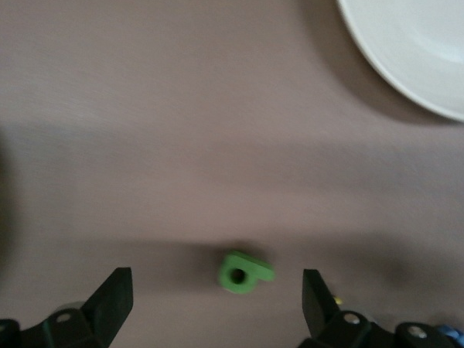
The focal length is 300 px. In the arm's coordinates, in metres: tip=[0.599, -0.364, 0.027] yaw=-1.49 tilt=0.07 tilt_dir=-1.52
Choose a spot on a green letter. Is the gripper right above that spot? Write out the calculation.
Green letter: pixel (245, 271)
Going straight down, the gripper lands at: (217, 263)
Offset right in the image ≈ 0.018 m
Offset up in the image ≈ -0.003 m
Image right, in the arm's axes = (cos(yaw), sin(yaw)) = (cos(-1.49), sin(-1.49)) = (0.081, -0.997)
Image up, in the arm's axes = (-sin(yaw), cos(yaw)) = (0.997, 0.081)
Move = offset right × image right + offset up × image up = 0.018 × (0.081, -0.997) + (-0.003) × (0.997, 0.081) = (-0.002, -0.018) m
Target = tip + move = (0.599, -0.364) + (-0.002, -0.018) = (0.597, -0.382) m
Length of the move = √((-0.002)² + (-0.018)²) = 0.018 m
Lined up (within 0.02 m)? 0.018 < 0.02, so yes
